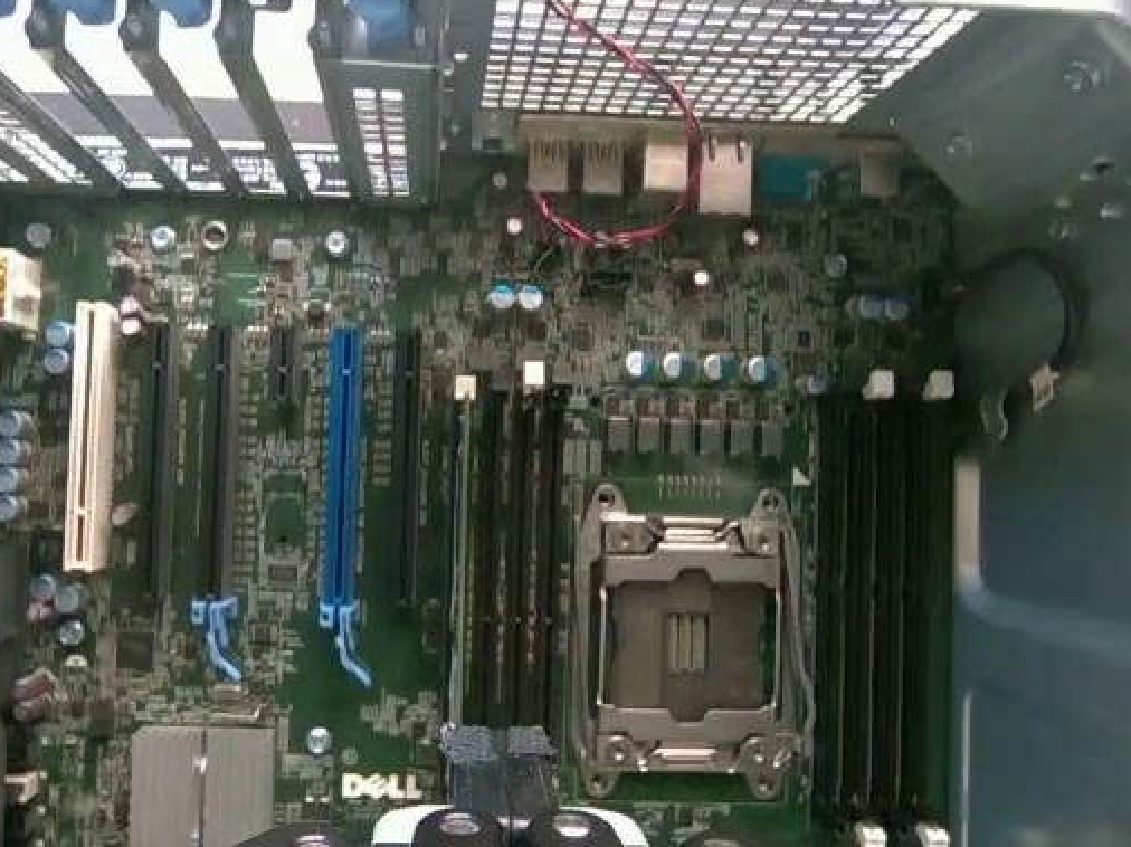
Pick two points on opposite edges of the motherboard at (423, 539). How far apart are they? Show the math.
Actual size: about 26.6 cm
Endpoints: (32, 561), (817, 517)
Size in pixels = sqrt((817 - 32)^2 + (561 - 517)^2) = 786 px
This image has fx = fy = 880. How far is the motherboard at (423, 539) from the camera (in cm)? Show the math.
Distance = focal length * actual size / size in pixels = 880 * 26.6 / 786 = 29.8 cm
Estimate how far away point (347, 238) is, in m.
0.302
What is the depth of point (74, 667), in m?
0.292
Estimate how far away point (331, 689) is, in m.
0.294
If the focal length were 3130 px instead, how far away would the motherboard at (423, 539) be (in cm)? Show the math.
Distance = focal length * actual size / size in pixels = 3130 * 26.6 / 786 = 105.9 cm
